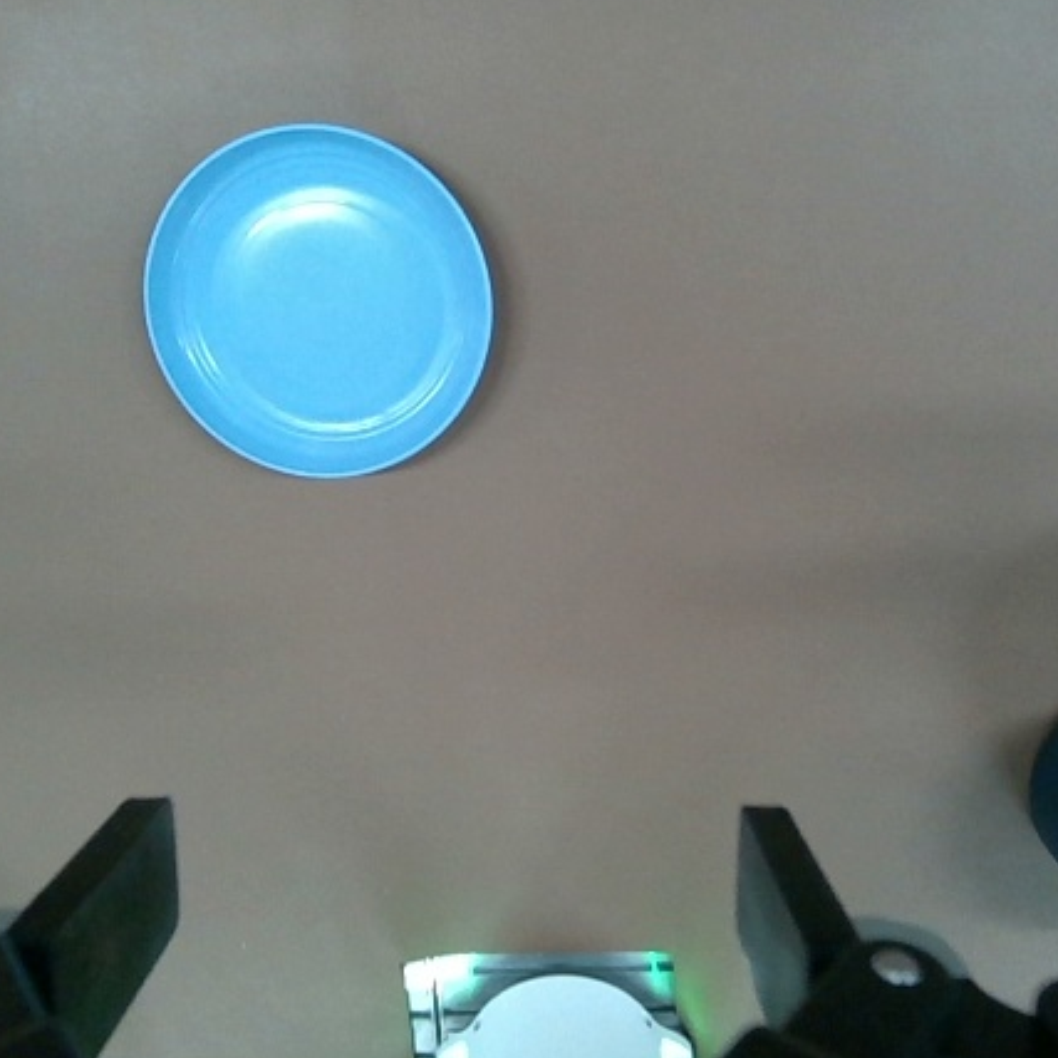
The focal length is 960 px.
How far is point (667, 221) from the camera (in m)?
0.551
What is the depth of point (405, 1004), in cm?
70.8
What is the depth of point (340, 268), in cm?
55.6
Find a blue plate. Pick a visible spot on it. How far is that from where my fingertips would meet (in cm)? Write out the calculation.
Where the fingertips would meet: at (465, 828), depth ≈ 16.4 cm
Blue plate: at (320, 298), depth ≈ 56.1 cm
Ahead = object depth − fingertip depth = 56.1 − 16.4 = 39.7 cm
Right of the fingertips ≈ -11.1 cm
Down from the fingertips ≈ -16.6 cm
Straight-line distance = √(ahead² + right² + down²) = √(39.7² + (-11.1)² + (-16.6)²) = 44.4 cm
